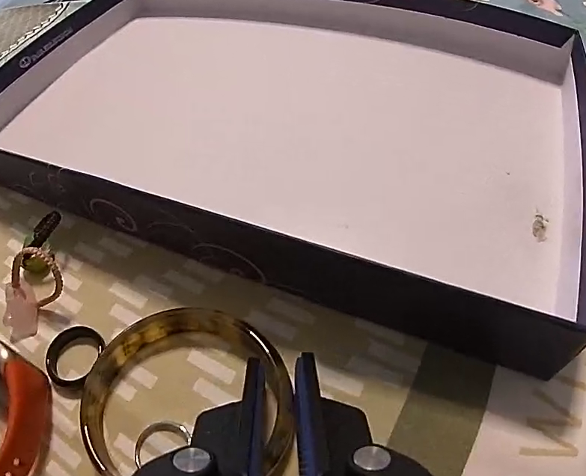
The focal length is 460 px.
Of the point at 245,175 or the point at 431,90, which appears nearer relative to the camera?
the point at 245,175

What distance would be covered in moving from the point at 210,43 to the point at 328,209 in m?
0.154

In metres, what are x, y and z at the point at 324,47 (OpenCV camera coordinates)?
(0.018, -0.107, 0.243)

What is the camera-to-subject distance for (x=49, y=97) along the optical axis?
0.804 feet

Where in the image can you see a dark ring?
[75,355]

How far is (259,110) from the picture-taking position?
0.209 metres

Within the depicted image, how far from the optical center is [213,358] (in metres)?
0.135

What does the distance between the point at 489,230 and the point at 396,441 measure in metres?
0.083

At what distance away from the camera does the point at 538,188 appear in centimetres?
16.8

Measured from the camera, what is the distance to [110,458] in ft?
0.378

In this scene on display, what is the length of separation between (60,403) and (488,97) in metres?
0.225

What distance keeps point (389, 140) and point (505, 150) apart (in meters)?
0.052

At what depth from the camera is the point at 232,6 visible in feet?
0.902

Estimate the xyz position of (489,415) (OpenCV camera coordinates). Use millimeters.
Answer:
(57, 50, 116)

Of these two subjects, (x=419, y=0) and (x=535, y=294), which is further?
(x=419, y=0)

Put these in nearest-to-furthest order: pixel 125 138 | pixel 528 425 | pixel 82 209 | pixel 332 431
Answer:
pixel 332 431, pixel 528 425, pixel 82 209, pixel 125 138

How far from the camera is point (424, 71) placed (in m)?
0.223

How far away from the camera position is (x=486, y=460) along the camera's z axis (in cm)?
10.8
